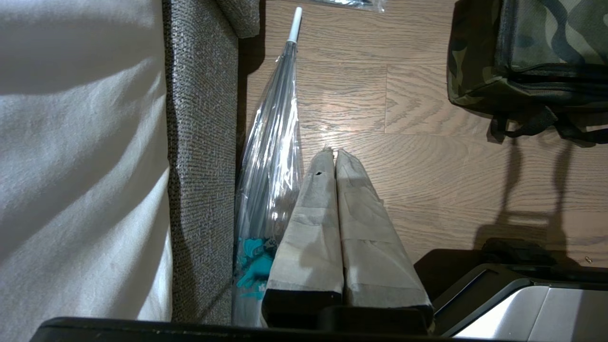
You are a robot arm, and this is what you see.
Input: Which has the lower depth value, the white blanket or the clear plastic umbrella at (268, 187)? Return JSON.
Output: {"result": "white blanket"}
